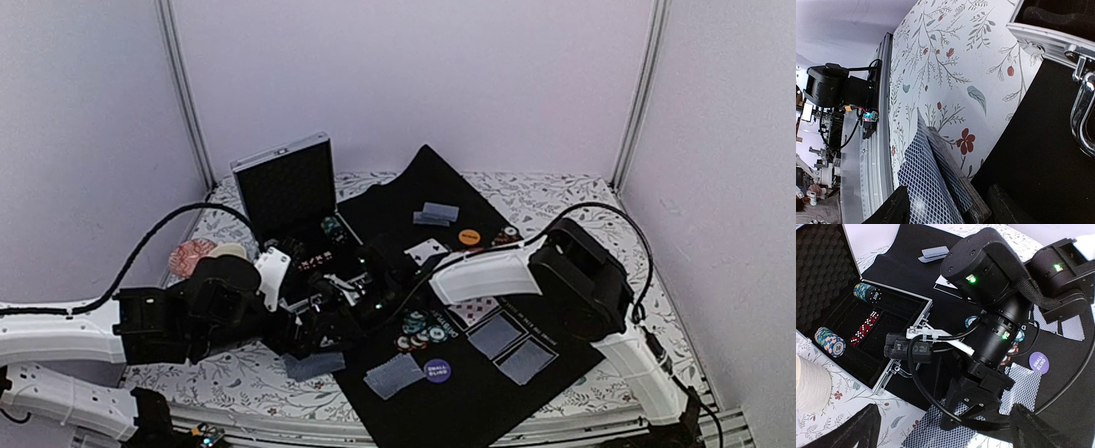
Ignoring sideways offset, the white cup @ <810, 385> is ahead of the fingertips along the gripper's axis by 6.9 cm.
For the fingers to line up with the deck @ <932, 429>, the hand should shift 1.9 cm left.
Viewed through the wrist-mounted camera, the deck @ <932, 429> is displaced vertically from the gripper's boresight by 13.2 cm down.
Relative to my fingers, the white cup @ <810, 385> is on my left.
